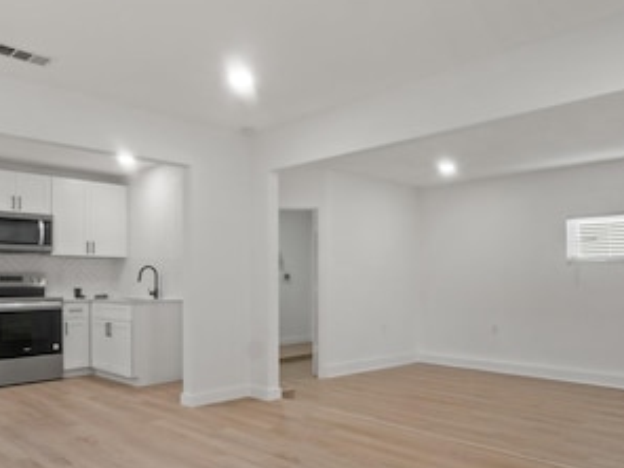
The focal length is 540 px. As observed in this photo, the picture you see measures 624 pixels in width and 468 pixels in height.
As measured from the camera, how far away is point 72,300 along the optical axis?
21.2 ft

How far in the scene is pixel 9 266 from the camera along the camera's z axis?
6.36 metres

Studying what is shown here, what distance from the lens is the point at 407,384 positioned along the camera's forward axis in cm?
602

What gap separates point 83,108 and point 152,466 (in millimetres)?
2772

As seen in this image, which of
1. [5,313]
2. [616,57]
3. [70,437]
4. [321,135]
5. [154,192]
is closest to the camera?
[616,57]

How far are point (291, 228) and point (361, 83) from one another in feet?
18.0

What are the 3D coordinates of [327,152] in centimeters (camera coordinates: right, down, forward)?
(12, -67, 480)

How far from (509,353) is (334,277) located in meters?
2.44

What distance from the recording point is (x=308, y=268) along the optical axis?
9670mm

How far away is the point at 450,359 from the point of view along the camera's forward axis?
743cm

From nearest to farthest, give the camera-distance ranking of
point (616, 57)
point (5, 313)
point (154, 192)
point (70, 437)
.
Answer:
1. point (616, 57)
2. point (70, 437)
3. point (5, 313)
4. point (154, 192)

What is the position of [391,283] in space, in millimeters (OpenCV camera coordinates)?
(1062, 727, 7486)

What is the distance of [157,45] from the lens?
11.4 feet

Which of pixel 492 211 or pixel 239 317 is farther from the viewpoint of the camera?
pixel 492 211

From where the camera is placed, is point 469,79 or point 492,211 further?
point 492,211

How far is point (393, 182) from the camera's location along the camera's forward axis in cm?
758

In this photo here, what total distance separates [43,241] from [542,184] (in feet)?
19.7

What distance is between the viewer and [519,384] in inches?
239

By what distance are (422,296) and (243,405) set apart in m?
3.79

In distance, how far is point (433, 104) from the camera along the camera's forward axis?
405 centimetres

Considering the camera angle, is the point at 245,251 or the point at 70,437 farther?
the point at 245,251

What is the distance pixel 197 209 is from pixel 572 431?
3.65m

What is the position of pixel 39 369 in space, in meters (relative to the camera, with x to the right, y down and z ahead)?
(-3.13, 1.58, 5.91)
